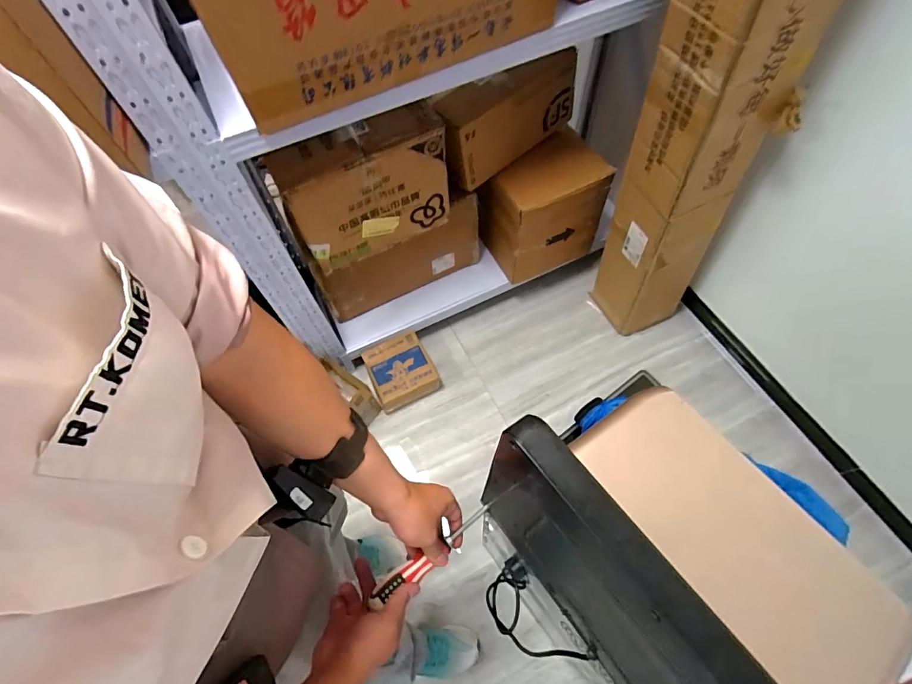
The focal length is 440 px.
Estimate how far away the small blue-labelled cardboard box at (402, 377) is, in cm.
150.4
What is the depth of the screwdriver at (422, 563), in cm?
55.6
